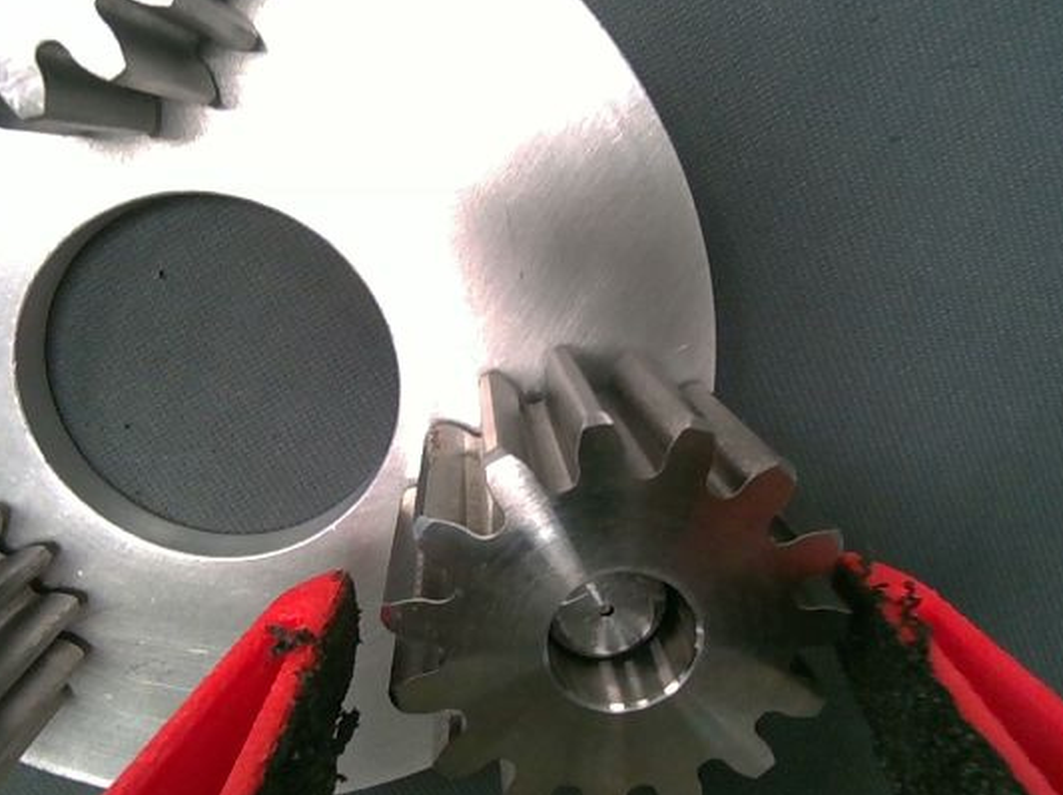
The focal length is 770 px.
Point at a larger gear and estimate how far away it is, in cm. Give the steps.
Pixel: (605, 610)
Edges: (580, 791), (659, 376)
Size in the image = sqrt((659 - 580)^2 + (791 - 376)^2) = 422 px
True size ≈ 4.7 cm
Distance = focal length * true size / size in the image = 770 * 4.7 / 422 = 8.6 cm
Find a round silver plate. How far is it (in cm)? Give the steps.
Pixel: (435, 110)
Edges: (4, 501), (684, 181)
Size in the image = sqrt((684 - 4)^2 + (501 - 181)^2) = 752 px
True size ≈ 10.1 cm
Distance = focal length * true size / size in the image = 770 * 10.1 / 752 = 10.3 cm
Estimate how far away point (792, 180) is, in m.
0.11
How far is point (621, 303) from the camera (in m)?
0.10
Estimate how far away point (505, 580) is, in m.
0.08
